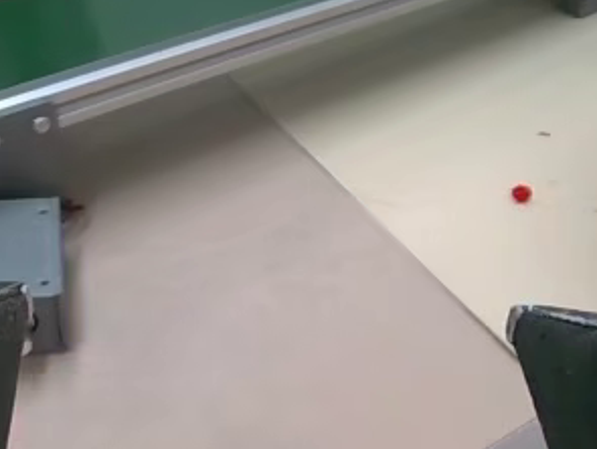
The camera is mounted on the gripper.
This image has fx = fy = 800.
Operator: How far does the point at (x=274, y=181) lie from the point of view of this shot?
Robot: About 41.4 cm from the camera.
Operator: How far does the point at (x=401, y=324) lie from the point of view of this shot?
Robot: About 34.6 cm from the camera.
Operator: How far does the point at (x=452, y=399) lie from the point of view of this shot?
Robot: About 31.6 cm from the camera.
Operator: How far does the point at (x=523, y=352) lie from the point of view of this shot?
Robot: About 10.7 cm from the camera.
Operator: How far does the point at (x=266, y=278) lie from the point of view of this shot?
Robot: About 35.7 cm from the camera.
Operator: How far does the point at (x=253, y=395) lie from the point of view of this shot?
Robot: About 30.4 cm from the camera.
